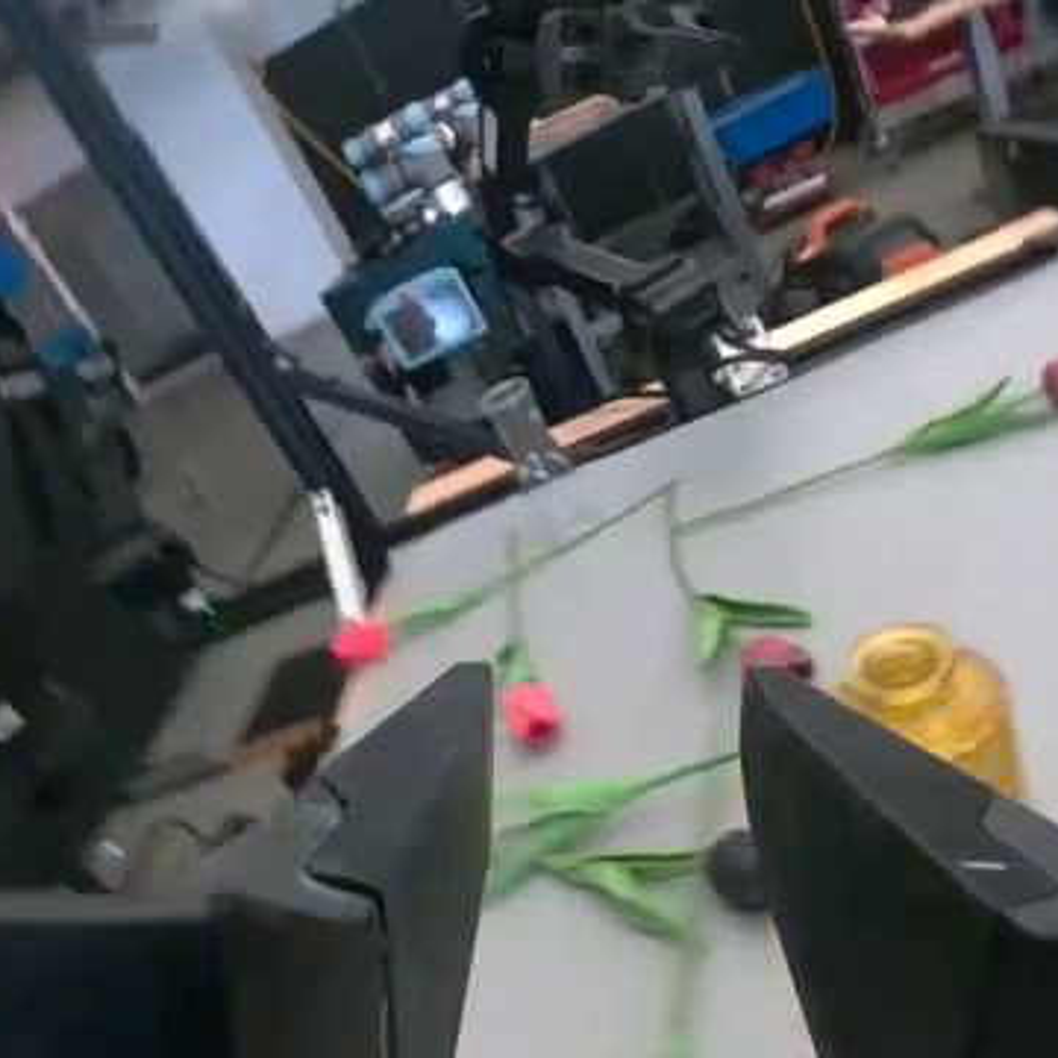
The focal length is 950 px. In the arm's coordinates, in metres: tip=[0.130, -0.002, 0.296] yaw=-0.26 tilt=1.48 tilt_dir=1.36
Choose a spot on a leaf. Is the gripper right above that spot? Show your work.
Leaf: at (598, 877)
Where the gripper would land: below the image
Offset right in the image ≈ -0.143 m
Offset up in the image ≈ 0.267 m
Image right, in the arm's axes = (cos(yaw), sin(yaw)) = (cos(-0.26), sin(-0.26)) = (0.966, -0.257)
Image up, in the arm's axes = (-sin(yaw), cos(yaw)) = (0.257, 0.966)
Move = offset right · image right + offset up · image up = -0.143 · (0.966, -0.257) + 0.267 · (0.257, 0.966) = (-0.070, 0.295) m
New position = tip + move = (0.130, -0.002) + (-0.070, 0.295) = (0.060, 0.293) m
Length of the move = √((-0.070)² + 0.295²) = 0.303 m
Lined up (within 0.02 m)? 0.303 ≥ 0.02, so no
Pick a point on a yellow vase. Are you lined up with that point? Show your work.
Yellow vase: at (924, 686)
Where the gripper would land: below the image
Offset right in the image ≈ 0.041 m
Offset up in the image ≈ 0.219 m
Image right, in the arm's axes = (cos(yaw), sin(yaw)) = (cos(-0.26), sin(-0.26)) = (0.966, -0.257)
Image up, in the arm's axes = (-sin(yaw), cos(yaw)) = (0.257, 0.966)
Move = offset right · image right + offset up · image up = 0.041 · (0.966, -0.257) + 0.219 · (0.257, 0.966) = (0.096, 0.201) m
New position = tip + move = (0.130, -0.002) + (0.096, 0.201) = (0.226, 0.199) m
Length of the move = √(0.096² + 0.201²) = 0.223 m
Lined up (within 0.02 m)? 0.223 ≥ 0.02, so no
